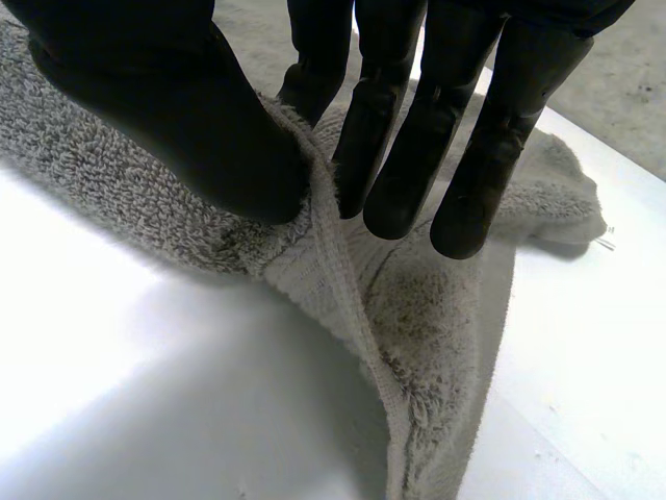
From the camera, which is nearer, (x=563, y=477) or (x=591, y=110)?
(x=563, y=477)

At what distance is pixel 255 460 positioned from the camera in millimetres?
117

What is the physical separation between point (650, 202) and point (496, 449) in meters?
0.432

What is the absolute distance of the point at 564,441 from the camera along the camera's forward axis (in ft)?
0.530

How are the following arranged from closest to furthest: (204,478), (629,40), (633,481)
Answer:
1. (204,478)
2. (633,481)
3. (629,40)

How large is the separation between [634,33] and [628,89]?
65mm

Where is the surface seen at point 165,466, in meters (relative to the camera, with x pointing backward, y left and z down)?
(-0.110, 0.044, 0.060)

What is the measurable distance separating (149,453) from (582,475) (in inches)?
6.07

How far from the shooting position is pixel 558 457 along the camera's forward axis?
0.156 metres

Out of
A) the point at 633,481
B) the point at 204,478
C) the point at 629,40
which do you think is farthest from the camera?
the point at 629,40

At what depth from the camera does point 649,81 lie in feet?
1.685

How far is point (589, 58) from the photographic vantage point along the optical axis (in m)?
0.546

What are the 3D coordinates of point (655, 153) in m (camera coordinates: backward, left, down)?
(-0.532, -0.427, -0.122)

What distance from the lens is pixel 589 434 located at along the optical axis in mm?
168

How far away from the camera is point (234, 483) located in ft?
0.365

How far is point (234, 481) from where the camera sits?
0.112 metres

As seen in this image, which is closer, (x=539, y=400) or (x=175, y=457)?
(x=175, y=457)

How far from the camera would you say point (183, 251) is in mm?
155

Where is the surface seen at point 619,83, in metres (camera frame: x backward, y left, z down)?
(-0.534, -0.382, -0.214)

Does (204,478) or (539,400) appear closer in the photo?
(204,478)

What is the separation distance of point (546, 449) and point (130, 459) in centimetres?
14.7

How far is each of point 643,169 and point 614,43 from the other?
0.168 meters
